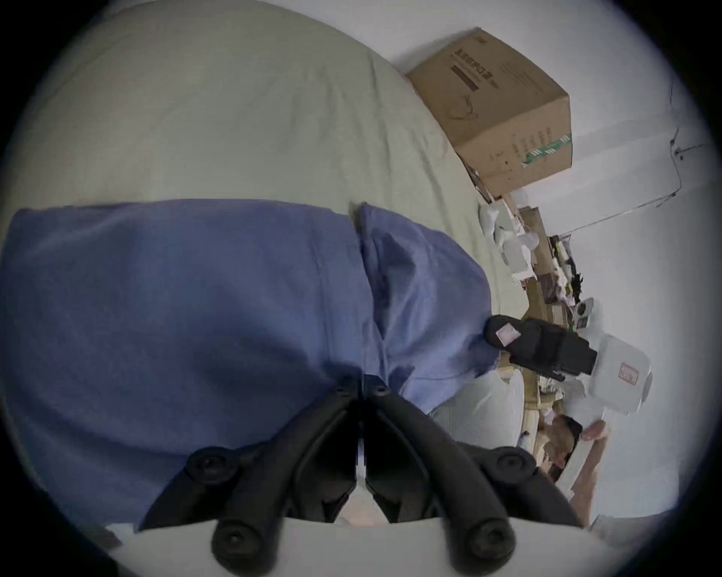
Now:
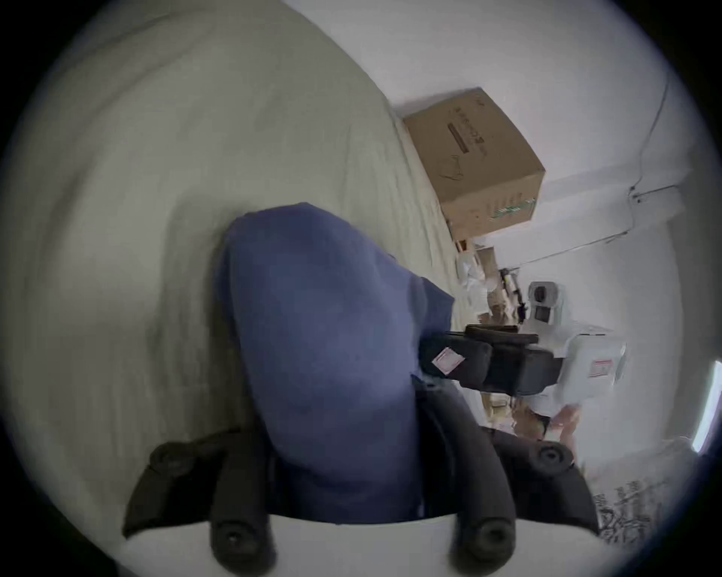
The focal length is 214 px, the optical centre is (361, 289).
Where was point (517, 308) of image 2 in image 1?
[571, 280]
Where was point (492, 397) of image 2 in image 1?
[540, 381]
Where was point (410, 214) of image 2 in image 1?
[341, 117]
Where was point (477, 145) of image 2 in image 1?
[486, 81]
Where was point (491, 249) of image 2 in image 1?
[536, 210]
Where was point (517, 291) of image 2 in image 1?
[570, 261]
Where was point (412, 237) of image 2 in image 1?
[330, 135]
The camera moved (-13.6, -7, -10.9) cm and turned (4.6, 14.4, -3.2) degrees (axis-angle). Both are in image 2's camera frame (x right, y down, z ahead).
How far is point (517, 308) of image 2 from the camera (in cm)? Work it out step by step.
Same point in image 1: (571, 280)
Lens distortion: too large to triangulate
Depth by eye ≈ 234.5 cm
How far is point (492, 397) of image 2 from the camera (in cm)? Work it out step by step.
Same point in image 1: (540, 381)
Lens distortion: too large to triangulate
Depth by eye ≈ 99.2 cm
